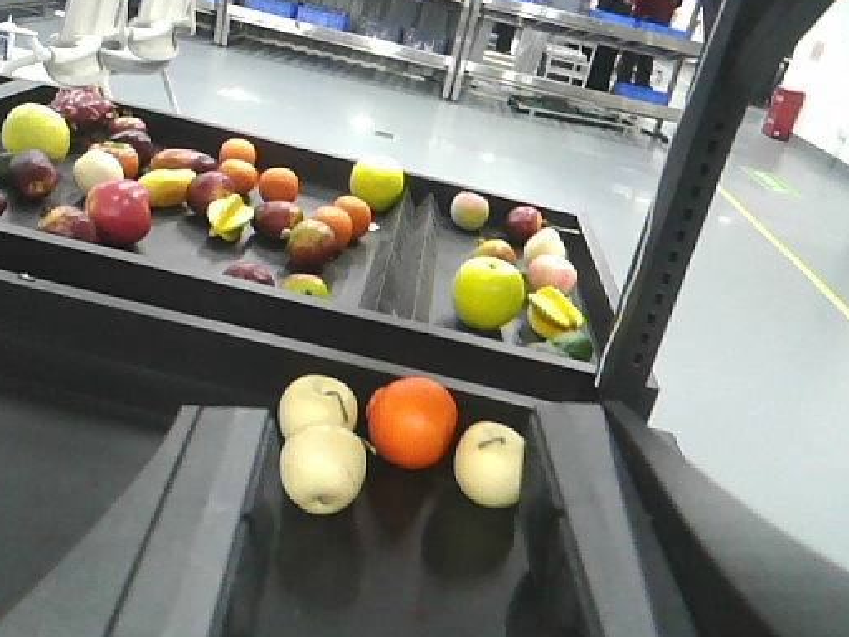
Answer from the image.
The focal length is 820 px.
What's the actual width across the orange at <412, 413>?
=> about 9.0cm
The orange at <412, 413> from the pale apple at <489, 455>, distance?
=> about 8.7cm
